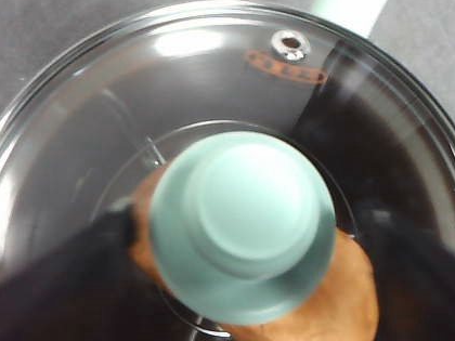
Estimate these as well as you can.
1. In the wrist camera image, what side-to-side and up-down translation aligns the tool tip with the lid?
Left: 0.01 m and up: 0.02 m.
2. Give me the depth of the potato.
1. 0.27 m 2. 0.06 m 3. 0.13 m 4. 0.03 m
3
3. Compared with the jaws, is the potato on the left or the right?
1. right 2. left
1
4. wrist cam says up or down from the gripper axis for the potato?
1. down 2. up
1
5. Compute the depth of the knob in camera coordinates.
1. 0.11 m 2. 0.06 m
1
